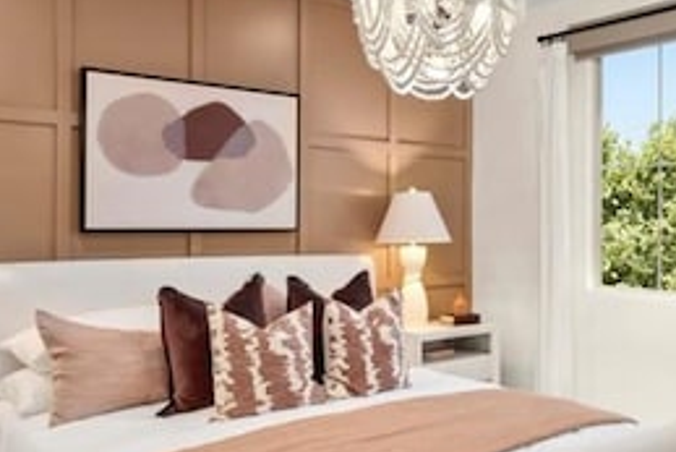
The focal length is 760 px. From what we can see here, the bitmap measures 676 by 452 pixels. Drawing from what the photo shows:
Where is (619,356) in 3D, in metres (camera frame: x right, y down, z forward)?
(1.59, 0.73, 4.03)

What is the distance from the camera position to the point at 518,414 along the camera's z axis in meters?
2.65

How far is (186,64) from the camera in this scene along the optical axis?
13.1ft

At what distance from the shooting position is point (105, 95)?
3737 millimetres

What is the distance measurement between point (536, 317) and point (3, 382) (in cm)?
284

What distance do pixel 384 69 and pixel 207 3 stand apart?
6.05ft

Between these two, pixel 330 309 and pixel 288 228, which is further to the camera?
pixel 288 228

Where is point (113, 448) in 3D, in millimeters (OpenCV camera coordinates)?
(-681, 699, 2500)

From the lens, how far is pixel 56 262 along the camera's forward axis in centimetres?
362

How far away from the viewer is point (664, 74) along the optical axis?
3.93 m

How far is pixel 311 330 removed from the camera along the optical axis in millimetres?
3195

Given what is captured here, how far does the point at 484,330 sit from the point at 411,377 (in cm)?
118

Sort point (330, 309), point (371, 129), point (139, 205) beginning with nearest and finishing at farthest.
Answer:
1. point (330, 309)
2. point (139, 205)
3. point (371, 129)

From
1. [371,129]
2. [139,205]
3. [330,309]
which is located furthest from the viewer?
[371,129]

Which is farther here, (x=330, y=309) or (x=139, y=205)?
(x=139, y=205)

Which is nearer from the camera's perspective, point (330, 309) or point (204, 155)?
point (330, 309)

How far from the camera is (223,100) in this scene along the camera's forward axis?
4.03 meters

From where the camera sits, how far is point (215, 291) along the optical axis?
3.88m

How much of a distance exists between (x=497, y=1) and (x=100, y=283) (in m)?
2.24

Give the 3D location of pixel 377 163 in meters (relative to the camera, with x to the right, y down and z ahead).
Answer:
(0.27, -0.38, 4.63)

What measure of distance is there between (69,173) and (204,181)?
0.62 m

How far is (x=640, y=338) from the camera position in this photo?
3.93 metres

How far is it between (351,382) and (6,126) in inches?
74.6
